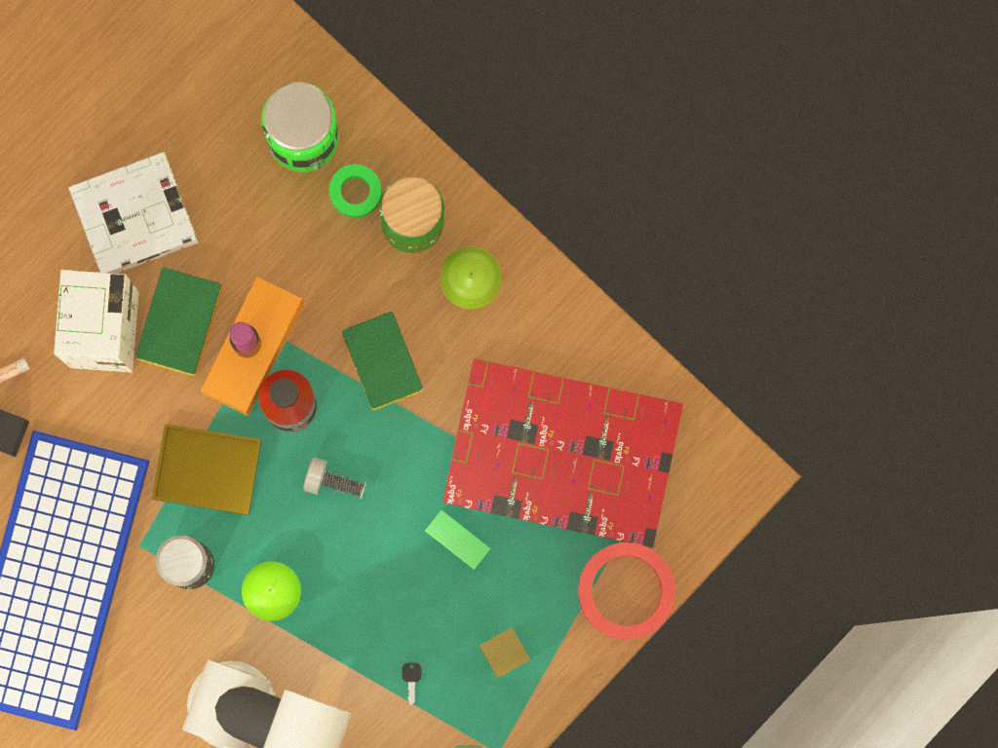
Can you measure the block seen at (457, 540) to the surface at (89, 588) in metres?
~0.40 meters
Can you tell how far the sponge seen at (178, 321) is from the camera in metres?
~3.50 meters
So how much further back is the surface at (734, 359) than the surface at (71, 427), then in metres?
~0.91 meters
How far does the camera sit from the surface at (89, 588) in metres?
~3.48 meters
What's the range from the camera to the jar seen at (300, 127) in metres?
~3.41 meters
